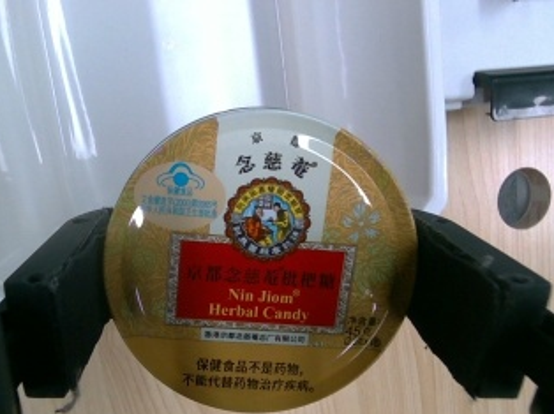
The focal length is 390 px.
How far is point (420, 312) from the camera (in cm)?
8.2
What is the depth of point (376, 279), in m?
0.074
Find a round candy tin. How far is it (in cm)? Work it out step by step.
Position in the image: (262, 245)
Opposite edges: (104, 260), (415, 260)
Apparent size = 415 - 104 = 311 px
Physical size ≈ 6.0 cm
Depth = focal length × physical size / apparent size = 390 × 6.0 / 311 = 7.5 cm
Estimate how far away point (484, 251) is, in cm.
7.1
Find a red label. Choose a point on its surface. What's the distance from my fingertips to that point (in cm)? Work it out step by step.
Where the fingertips would meet: pixel (253, 233), depth ≈ 11.2 cm
Red label: pixel (239, 288), depth ≈ 7.3 cm
Forward = object depth - fingertip depth = 7.3 - 11.2 = -3.9 cm
Right of the fingertips ≈ -0.6 cm
Down from the fingertips ≈ 0.8 cm
Straight-line distance = √(forward² + right² + down²) = √((-3.9)² + (-0.6)² + 0.8²) = 4.0 cm
